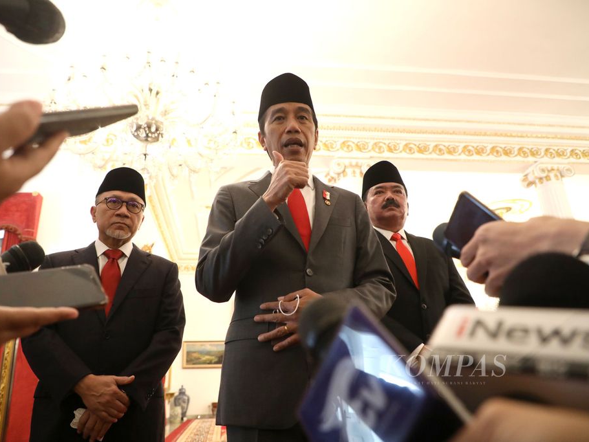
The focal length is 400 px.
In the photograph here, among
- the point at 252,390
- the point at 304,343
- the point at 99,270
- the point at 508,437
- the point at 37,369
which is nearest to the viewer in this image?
the point at 508,437

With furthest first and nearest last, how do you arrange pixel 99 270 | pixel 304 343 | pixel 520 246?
pixel 99 270 > pixel 520 246 > pixel 304 343

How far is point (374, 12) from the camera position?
4.39 m

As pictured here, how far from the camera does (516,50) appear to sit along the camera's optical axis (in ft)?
16.8

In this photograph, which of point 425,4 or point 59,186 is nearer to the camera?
point 425,4

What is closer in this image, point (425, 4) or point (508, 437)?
point (508, 437)

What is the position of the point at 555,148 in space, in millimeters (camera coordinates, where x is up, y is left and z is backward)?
(1162, -4176, -6567)

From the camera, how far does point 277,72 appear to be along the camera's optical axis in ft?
17.3

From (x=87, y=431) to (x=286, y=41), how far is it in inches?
175

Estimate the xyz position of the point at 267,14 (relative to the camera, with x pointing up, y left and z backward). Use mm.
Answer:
(2263, 294, -4383)

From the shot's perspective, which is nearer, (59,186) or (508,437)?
(508,437)

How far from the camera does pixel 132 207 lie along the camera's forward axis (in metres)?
2.34

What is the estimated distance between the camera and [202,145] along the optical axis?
4.21 meters

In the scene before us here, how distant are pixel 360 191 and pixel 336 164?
0.54 metres

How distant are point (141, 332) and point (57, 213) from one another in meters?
4.87

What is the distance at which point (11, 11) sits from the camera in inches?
25.5

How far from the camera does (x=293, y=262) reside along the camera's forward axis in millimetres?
1409

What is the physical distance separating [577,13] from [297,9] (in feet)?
10.3

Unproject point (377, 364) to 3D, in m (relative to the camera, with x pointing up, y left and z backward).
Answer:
(-0.12, -0.07, -0.34)

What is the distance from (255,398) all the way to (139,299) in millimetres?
1082

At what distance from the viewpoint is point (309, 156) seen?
179cm

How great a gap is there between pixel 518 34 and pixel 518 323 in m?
5.65

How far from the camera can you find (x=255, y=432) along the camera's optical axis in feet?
3.73
